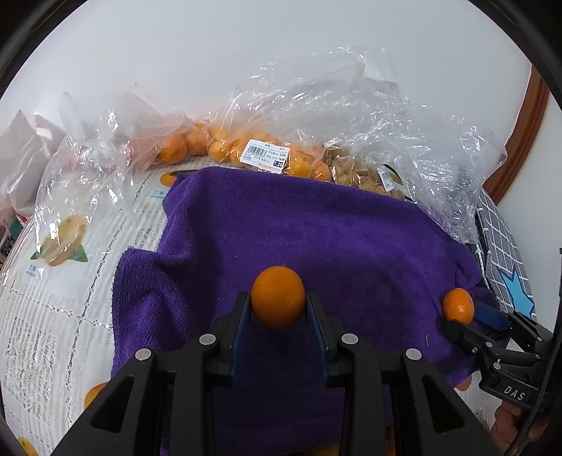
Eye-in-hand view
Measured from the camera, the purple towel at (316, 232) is 20.9cm away.
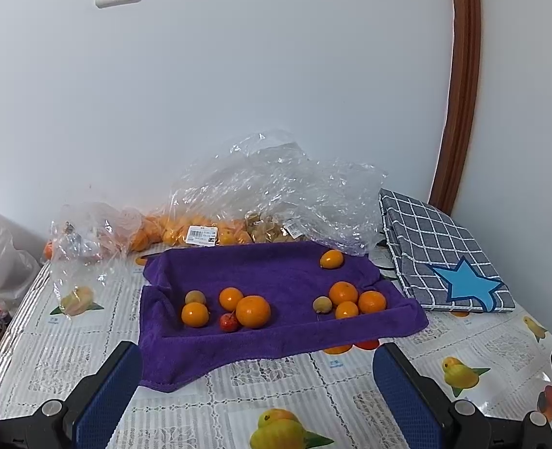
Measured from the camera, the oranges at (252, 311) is 34.9cm away.
